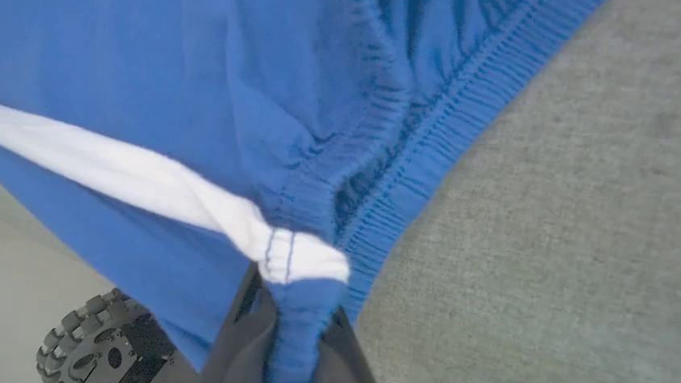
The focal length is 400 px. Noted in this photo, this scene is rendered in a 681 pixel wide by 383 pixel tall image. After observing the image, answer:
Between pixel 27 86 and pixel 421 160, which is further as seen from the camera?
pixel 27 86

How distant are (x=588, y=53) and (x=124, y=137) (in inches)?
5.91

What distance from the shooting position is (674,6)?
109mm

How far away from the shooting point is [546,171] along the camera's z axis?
11.4 centimetres

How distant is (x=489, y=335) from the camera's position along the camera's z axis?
118 millimetres

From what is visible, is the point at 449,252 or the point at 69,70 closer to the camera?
the point at 449,252

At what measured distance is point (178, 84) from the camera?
145 millimetres

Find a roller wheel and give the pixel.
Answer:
(88, 350)

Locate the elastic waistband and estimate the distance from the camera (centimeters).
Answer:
(449, 106), 11.3 centimeters

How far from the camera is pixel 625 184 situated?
10.8 centimetres

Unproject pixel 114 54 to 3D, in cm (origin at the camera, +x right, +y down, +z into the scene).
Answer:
(-9.3, -5.8, 15.9)

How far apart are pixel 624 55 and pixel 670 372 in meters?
0.077

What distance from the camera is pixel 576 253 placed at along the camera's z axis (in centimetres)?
11.1

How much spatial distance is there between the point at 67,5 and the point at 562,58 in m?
0.199

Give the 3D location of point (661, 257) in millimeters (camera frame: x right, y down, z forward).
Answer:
(75, 16, 105)

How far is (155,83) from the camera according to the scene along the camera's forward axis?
149 millimetres

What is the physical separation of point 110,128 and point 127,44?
0.116 feet

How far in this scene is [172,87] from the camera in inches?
5.73

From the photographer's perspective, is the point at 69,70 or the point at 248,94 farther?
the point at 69,70
